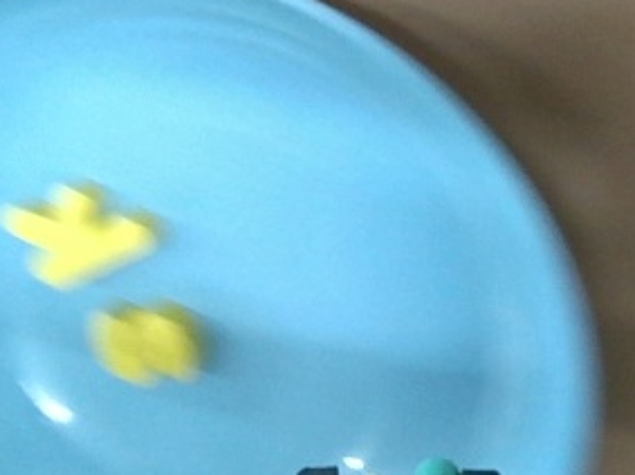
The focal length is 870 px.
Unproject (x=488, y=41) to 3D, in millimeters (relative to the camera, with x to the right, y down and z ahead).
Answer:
(37, -43, 186)

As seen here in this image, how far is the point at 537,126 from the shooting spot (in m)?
0.190

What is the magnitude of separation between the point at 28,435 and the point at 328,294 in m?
0.099

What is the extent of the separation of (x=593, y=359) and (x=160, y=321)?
4.28 inches

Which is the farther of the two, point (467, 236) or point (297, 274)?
point (297, 274)

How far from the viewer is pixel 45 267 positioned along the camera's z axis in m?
0.228

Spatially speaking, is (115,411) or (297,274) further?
(115,411)

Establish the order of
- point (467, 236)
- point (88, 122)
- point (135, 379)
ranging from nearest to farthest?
point (467, 236) < point (88, 122) < point (135, 379)

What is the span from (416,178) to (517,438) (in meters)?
0.066

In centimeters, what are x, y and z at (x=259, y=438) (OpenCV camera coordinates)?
(-1.4, 5.2, 23.6)

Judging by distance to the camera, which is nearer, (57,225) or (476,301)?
(476,301)

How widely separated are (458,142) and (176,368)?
100 millimetres

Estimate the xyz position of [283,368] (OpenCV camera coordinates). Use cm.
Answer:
(-0.8, 3.3, 22.7)

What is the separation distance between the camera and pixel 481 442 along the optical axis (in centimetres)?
21.2

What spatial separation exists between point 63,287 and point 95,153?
0.127 ft

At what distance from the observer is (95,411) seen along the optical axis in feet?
0.810

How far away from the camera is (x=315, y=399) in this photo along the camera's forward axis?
227 mm

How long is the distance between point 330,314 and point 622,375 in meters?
0.073

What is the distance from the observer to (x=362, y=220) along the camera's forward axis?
20.5cm

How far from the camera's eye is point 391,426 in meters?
0.223

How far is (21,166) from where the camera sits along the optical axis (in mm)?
223

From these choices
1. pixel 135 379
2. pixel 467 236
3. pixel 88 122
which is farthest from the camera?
pixel 135 379

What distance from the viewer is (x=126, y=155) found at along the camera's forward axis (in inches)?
8.50
